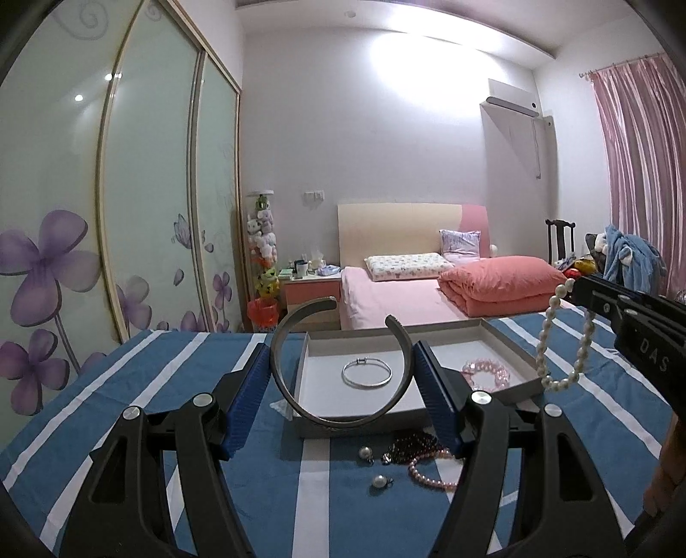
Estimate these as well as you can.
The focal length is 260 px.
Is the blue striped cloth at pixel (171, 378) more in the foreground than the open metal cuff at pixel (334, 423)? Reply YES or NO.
NO
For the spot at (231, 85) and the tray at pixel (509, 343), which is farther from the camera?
the spot at (231, 85)
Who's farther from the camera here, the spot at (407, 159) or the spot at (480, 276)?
the spot at (407, 159)
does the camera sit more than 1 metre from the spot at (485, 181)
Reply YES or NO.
YES
